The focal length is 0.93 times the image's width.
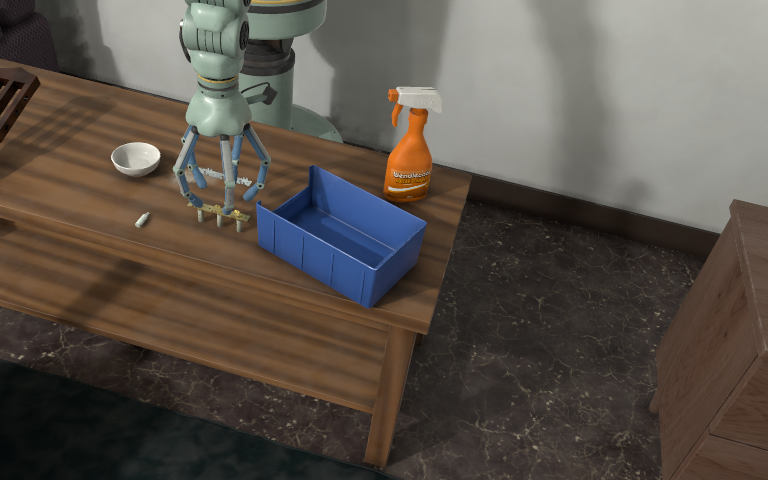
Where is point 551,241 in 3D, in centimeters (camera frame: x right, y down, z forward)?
(47.8, 0.4, 204.7)

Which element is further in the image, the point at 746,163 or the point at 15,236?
the point at 746,163

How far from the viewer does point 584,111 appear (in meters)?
1.898

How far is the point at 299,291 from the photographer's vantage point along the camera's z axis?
1.142 m

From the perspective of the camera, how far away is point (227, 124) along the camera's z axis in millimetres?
1055

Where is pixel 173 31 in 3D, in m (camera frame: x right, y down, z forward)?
(-0.606, -0.600, 2.063)

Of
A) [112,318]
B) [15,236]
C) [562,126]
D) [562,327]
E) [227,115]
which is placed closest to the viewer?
[227,115]

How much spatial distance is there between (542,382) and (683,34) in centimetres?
89.4

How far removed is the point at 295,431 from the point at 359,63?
1.021 m

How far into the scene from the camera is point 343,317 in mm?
1205

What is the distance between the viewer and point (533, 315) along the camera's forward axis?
1.812 metres

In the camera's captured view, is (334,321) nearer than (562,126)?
Yes

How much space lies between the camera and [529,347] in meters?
1.728

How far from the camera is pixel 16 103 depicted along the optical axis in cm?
126.4

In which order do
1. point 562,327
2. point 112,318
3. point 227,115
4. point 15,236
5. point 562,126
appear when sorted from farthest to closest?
point 562,126, point 562,327, point 15,236, point 112,318, point 227,115

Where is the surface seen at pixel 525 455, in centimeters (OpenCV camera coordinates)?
(29.5, 45.0, 149.7)

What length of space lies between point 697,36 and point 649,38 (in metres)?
0.108

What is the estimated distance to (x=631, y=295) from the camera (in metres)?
1.914

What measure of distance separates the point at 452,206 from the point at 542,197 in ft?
2.672

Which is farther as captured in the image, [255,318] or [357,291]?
[255,318]

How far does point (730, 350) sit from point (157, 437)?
3.497ft

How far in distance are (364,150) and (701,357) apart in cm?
74.4

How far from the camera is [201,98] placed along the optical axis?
1047mm
